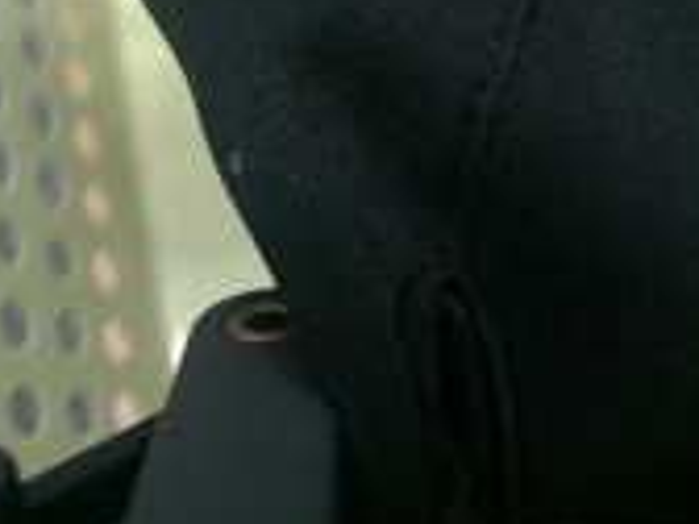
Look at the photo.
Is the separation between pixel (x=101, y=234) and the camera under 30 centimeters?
yes
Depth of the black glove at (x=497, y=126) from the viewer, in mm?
roughly 67 millimeters
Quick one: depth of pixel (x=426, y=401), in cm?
roughly 6.8 centimeters
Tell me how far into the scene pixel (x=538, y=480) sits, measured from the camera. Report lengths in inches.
roughly 2.7 inches
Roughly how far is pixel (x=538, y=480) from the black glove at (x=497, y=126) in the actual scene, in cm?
roughly 2.7 centimeters
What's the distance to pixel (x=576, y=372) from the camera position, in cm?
roughly 6.8 centimeters
